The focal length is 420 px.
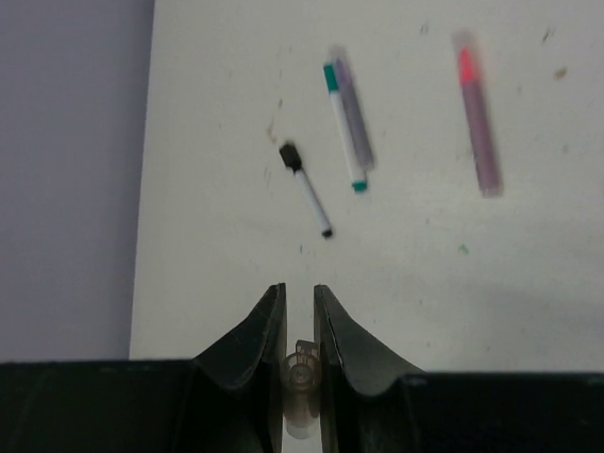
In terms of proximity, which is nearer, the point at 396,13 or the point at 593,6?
the point at 593,6

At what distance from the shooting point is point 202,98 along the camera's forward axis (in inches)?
20.96

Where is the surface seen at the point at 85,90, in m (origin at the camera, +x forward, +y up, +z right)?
(0.621, 0.202, -0.323)

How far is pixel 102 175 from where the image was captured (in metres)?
0.651

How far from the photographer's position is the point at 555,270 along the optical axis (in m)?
0.253

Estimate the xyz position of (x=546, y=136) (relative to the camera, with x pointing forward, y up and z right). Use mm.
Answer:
(259, 56, 153)

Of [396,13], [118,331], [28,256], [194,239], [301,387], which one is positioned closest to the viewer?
[301,387]

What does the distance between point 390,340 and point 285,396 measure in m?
0.236

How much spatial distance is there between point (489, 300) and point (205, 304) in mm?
344

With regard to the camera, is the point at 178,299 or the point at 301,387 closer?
the point at 301,387

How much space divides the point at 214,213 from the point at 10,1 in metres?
0.396

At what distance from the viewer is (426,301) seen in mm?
312

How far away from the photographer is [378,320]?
0.342m

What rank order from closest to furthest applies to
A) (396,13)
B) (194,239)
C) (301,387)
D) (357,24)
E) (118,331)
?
(301,387) → (396,13) → (357,24) → (194,239) → (118,331)

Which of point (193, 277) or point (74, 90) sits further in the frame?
point (74, 90)

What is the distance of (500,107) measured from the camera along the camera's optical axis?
27.8 cm

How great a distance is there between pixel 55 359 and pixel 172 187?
1.066 feet

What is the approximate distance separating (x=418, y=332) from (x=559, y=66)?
20.2 cm

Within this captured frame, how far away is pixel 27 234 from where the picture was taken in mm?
586

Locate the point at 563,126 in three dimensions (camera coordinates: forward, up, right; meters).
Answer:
(0.252, 0.061, 0.159)

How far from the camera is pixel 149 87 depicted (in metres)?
0.639

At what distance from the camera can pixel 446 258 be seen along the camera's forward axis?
0.303 metres

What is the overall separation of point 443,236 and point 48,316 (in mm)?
586
